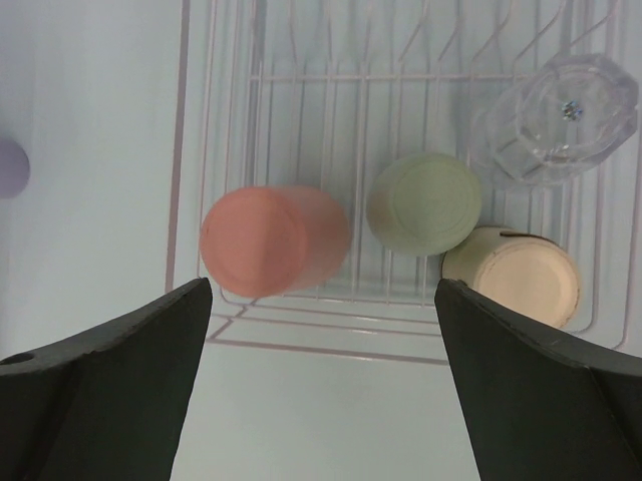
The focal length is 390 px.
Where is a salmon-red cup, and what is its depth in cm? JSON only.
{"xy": [273, 241], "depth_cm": 20.9}
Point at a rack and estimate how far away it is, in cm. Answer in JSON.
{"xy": [315, 92], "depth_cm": 35.8}
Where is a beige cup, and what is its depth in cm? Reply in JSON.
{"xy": [518, 270], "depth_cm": 23.3}
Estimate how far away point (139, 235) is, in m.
0.389
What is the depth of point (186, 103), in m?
0.380
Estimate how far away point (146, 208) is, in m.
0.388
